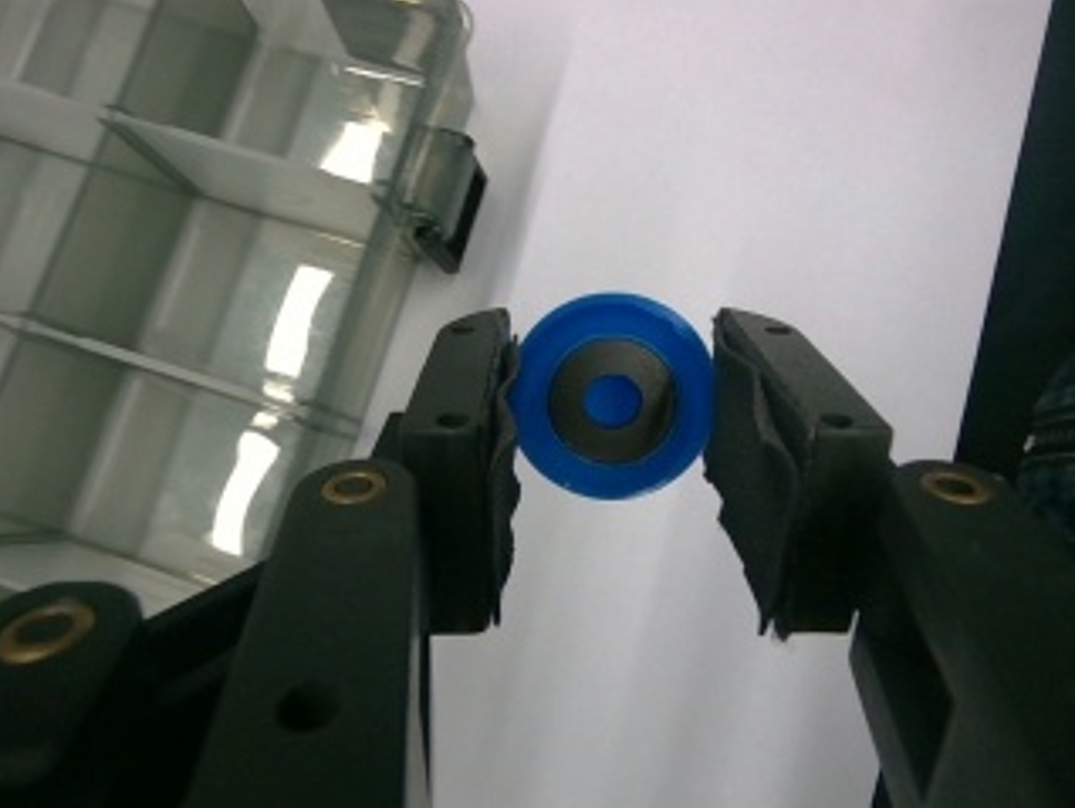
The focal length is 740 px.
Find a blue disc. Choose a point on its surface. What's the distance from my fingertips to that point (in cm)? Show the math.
Where the fingertips would meet: at (597, 370), depth ≈ 10.8 cm
Blue disc: at (616, 319), depth ≈ 9.5 cm
Ahead = object depth − fingertip depth = 9.5 − 10.8 = -1.3 cm
Right of the fingertips ≈ 0.2 cm
Down from the fingertips ≈ -0.6 cm
Total distance = √(ahead² + right² + down²) = √((-1.3)² + 0.2² + (-0.6)²) = 1.4 cm
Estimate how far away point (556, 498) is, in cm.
18.5
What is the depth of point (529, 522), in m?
0.184
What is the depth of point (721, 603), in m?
0.181
